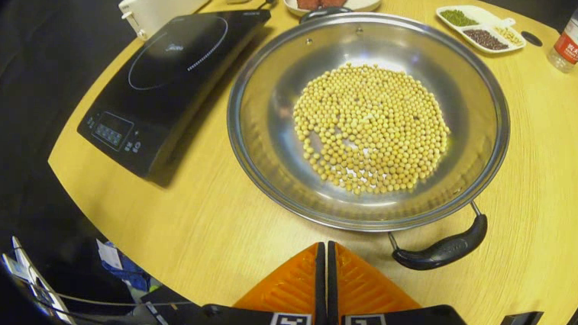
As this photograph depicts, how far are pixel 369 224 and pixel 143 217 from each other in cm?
28.4

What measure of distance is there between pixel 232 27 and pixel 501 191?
454mm

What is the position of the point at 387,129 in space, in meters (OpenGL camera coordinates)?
(0.105, 0.040, -0.243)

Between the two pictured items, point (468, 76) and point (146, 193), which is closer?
point (468, 76)

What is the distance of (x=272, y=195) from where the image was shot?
6.97 inches

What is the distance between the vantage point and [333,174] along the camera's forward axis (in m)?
0.237

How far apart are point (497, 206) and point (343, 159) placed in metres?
0.181

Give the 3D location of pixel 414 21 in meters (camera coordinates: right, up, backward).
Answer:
(0.146, 0.195, -0.222)

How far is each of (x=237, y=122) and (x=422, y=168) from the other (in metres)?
0.185

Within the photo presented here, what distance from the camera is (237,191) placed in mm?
264

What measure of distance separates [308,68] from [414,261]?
0.863 feet

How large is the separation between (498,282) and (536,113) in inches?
10.51

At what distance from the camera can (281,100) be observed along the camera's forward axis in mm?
270

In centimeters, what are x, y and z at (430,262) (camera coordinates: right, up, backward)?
(8.7, -7.6, -12.7)

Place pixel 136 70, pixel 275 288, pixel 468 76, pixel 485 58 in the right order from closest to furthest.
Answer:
pixel 275 288
pixel 468 76
pixel 485 58
pixel 136 70

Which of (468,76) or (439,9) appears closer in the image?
(468,76)

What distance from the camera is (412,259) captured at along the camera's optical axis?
13.5 cm

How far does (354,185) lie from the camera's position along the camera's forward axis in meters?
0.227

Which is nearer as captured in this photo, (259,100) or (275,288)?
(275,288)

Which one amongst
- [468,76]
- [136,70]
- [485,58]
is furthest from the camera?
[136,70]

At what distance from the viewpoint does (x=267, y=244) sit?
23.2cm

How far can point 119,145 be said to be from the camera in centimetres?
26.6

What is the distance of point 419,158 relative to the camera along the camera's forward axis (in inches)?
8.72
